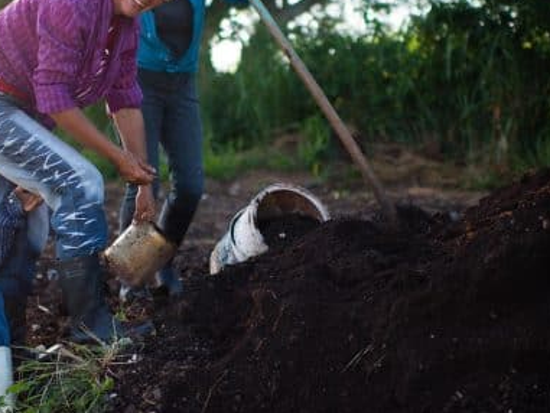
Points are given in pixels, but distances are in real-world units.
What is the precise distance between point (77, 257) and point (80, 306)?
0.19 meters

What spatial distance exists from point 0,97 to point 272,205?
141cm

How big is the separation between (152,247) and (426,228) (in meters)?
1.09

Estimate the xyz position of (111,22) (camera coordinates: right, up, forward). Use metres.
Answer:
(-0.56, 0.63, 2.80)

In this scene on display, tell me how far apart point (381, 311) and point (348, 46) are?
5.40 m

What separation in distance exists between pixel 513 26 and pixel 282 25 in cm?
245

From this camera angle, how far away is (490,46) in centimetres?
625

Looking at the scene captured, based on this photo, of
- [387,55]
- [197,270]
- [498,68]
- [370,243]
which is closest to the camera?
[370,243]

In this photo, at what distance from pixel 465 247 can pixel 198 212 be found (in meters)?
3.33

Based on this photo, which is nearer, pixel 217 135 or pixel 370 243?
pixel 370 243

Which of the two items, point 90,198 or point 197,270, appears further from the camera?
point 197,270

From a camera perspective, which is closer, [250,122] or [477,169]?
[477,169]

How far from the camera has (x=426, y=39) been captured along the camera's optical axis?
21.9ft

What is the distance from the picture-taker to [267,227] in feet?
11.9

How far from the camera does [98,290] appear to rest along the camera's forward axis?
2878 millimetres

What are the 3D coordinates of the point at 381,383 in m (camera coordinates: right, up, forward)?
(0.27, -0.45, 2.18)

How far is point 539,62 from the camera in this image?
6033 millimetres

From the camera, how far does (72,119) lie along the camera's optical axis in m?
2.65

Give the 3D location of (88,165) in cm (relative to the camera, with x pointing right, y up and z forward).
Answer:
(-62, 14, 272)

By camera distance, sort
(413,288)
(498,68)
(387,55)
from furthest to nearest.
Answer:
(387,55), (498,68), (413,288)

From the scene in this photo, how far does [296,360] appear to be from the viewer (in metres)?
2.31

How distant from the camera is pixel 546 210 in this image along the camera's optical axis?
237cm

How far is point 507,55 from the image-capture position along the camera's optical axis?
6030 mm
